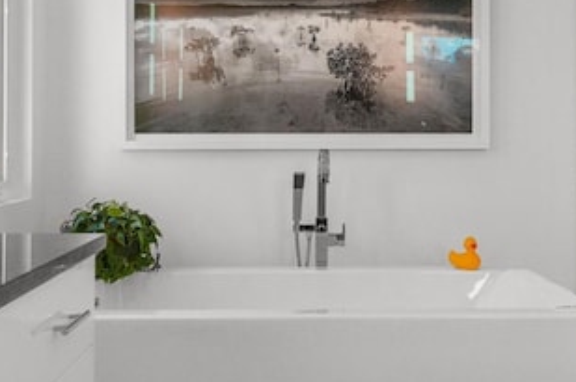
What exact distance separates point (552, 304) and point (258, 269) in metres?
1.13

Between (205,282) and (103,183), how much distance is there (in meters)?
0.59

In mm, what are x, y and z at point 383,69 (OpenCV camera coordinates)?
(366, -466, 3882)

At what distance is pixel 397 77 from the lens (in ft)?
12.8

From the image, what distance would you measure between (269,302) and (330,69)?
918mm

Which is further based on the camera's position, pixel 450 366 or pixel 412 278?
pixel 412 278

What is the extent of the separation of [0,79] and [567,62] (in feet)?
7.07

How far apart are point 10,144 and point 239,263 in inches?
38.3

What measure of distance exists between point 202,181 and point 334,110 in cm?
58

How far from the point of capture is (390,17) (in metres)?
3.89

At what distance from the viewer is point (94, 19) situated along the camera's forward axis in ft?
12.9

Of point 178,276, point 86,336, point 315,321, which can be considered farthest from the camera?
point 178,276

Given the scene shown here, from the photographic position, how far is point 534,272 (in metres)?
3.64

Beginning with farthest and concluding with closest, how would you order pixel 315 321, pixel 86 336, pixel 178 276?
pixel 178 276 > pixel 315 321 > pixel 86 336

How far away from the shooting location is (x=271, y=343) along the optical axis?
2.79 meters

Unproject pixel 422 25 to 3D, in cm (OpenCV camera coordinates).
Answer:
(52, -64, 389)

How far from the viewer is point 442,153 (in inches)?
155

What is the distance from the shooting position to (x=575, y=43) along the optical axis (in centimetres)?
394

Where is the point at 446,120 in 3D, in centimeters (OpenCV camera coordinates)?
(61, -27, 390)

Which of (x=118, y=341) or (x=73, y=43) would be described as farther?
(x=73, y=43)

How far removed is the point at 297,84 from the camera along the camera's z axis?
3890mm

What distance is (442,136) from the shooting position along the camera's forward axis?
12.8 ft
